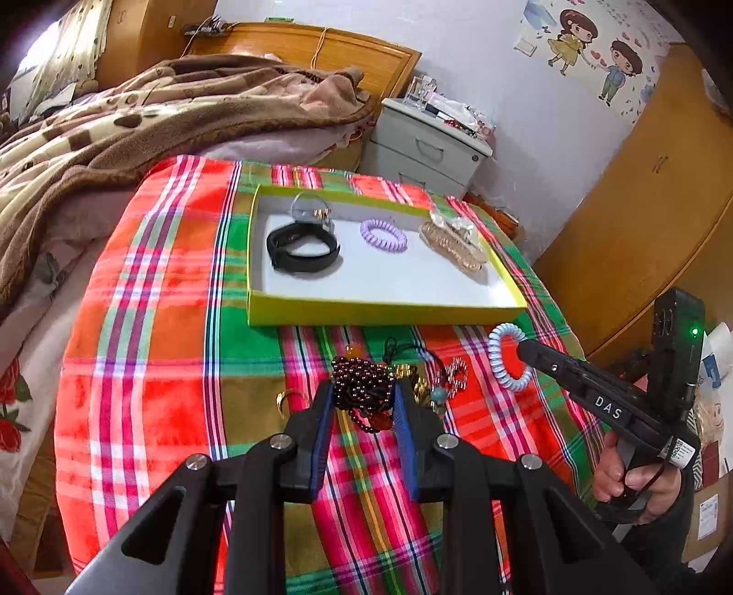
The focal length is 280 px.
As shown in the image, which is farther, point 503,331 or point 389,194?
point 389,194

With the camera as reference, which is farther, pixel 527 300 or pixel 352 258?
pixel 527 300

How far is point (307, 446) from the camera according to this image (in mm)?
75

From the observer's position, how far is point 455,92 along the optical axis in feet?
3.186

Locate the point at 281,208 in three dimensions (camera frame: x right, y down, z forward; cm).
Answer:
(-8.6, -11.3, 27.4)

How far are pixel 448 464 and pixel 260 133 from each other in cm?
61.0

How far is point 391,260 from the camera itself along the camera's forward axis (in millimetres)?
286

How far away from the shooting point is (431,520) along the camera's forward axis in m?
0.145

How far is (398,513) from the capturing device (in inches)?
5.66

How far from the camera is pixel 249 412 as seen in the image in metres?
0.153

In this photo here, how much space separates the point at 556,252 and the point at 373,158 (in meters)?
1.034

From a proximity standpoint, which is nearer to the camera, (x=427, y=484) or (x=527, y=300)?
(x=427, y=484)

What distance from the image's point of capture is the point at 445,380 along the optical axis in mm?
214

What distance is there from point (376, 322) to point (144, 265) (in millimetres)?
203

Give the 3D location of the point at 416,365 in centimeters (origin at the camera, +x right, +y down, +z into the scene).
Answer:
(4.3, 4.0, 21.9)

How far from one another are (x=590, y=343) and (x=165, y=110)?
1489 millimetres

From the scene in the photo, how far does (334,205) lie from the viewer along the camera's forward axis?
29.1 centimetres

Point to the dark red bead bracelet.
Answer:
(365,385)
